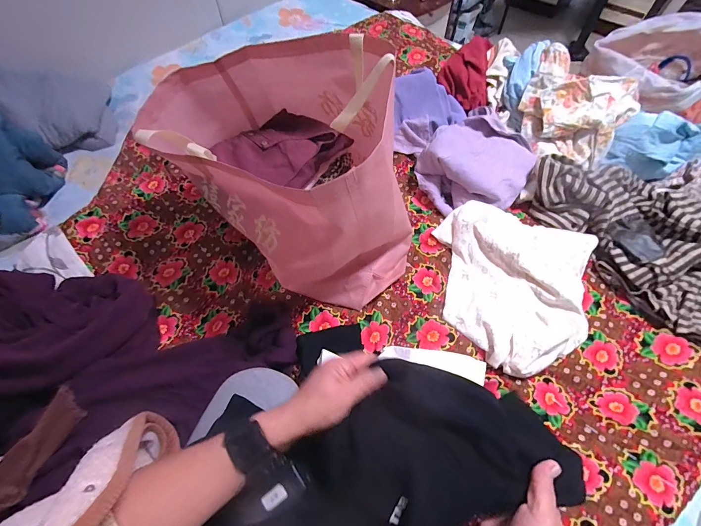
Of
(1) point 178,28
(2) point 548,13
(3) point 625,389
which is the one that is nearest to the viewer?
(3) point 625,389

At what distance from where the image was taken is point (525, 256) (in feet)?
2.055

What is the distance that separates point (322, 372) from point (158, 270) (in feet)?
1.616

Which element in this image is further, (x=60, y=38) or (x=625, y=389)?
(x=60, y=38)

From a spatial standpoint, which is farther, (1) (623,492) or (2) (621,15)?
(2) (621,15)

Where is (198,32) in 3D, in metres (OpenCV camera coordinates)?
(-0.536, -0.812, 1.188)

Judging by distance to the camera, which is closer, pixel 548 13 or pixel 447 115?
pixel 447 115

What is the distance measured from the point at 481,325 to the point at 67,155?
1095 millimetres

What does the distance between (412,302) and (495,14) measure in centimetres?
199.8

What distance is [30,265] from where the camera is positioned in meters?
0.657

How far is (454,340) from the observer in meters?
0.609

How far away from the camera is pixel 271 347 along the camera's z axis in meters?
0.591

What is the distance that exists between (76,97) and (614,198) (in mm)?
1344

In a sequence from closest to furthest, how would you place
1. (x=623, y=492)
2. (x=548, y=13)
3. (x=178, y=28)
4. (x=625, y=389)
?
(x=623, y=492), (x=625, y=389), (x=178, y=28), (x=548, y=13)

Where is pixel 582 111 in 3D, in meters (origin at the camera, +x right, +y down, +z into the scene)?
(0.492, -0.321, 0.714)

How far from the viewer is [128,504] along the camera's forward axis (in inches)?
11.54

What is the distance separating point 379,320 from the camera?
639 mm

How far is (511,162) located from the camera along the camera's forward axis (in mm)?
719

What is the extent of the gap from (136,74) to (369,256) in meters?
0.989

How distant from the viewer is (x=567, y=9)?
6.585 ft

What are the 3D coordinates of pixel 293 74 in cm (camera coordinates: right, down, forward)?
(-10.7, -35.2, 62.8)

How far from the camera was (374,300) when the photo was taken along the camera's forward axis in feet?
2.132

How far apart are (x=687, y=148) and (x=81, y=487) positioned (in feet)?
3.583
